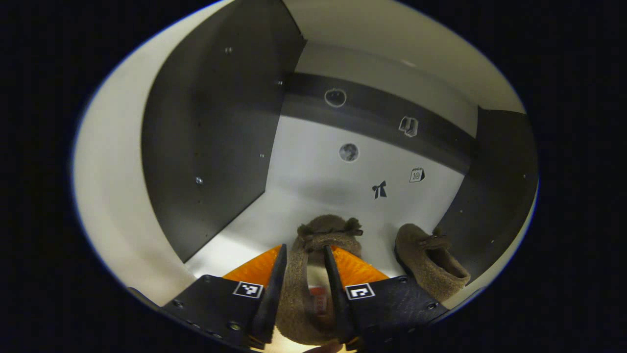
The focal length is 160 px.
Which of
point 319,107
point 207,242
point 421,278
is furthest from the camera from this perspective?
point 319,107

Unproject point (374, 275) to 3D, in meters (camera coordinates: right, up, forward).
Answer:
(0.039, -0.070, 0.076)

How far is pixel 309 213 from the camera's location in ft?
1.08

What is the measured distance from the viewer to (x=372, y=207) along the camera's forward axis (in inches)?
13.13

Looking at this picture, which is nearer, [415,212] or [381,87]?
[381,87]

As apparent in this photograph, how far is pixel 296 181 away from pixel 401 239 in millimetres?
247

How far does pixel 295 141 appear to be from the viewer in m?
0.30

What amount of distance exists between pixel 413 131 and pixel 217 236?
1.383 feet

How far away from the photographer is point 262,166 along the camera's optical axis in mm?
305

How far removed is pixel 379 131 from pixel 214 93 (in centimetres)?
27.8

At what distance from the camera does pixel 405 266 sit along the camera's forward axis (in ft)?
0.60

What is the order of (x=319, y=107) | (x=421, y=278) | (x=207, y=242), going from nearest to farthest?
1. (x=421, y=278)
2. (x=207, y=242)
3. (x=319, y=107)

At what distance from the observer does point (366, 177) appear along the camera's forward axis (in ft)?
1.01

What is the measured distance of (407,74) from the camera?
20.7cm

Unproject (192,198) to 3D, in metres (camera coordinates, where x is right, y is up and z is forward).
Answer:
(-0.142, -0.026, 0.143)

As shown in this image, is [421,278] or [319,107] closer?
[421,278]

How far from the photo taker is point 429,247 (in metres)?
0.15

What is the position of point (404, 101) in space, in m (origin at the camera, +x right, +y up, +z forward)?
(0.183, 0.174, 0.235)

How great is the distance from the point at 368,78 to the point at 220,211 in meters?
0.37

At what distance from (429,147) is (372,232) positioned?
0.817 ft

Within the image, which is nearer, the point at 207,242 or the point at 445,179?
the point at 207,242

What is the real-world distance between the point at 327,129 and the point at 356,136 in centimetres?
5.8

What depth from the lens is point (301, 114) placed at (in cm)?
27.5
